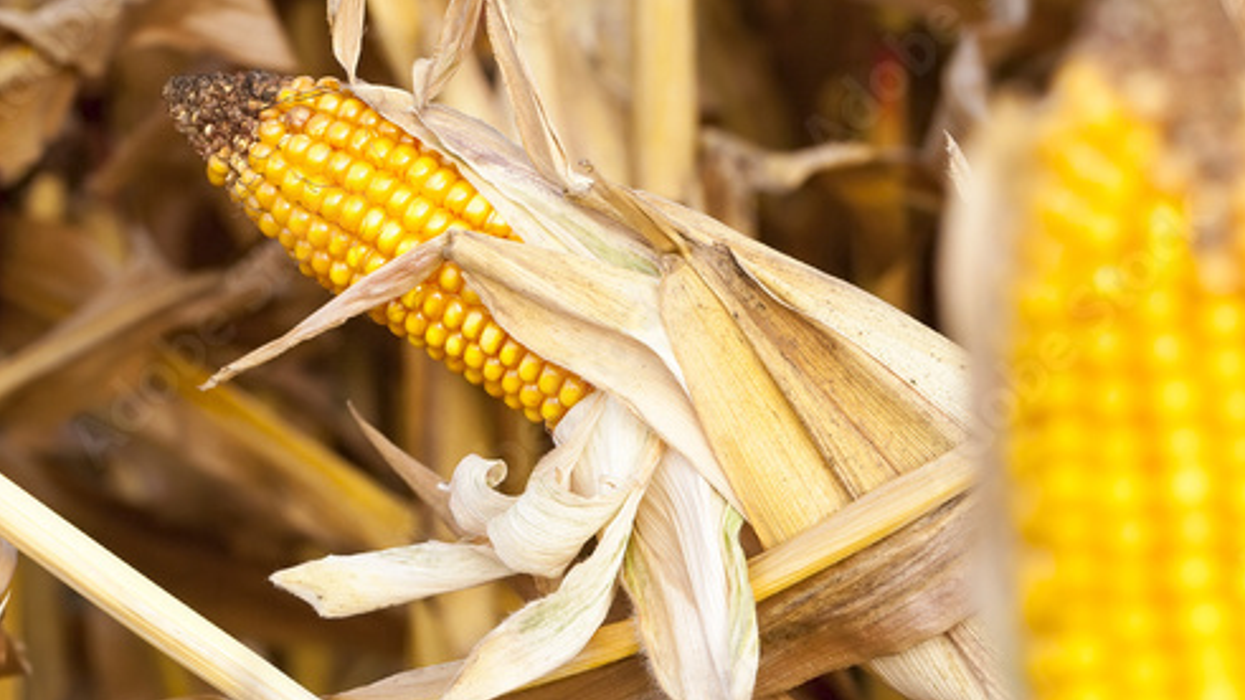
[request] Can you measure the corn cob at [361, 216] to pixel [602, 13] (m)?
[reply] 0.242 meters
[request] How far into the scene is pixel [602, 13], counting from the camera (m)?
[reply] 0.826 meters
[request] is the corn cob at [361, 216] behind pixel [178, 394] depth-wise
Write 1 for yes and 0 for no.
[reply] 0
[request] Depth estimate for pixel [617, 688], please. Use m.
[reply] 0.630 meters
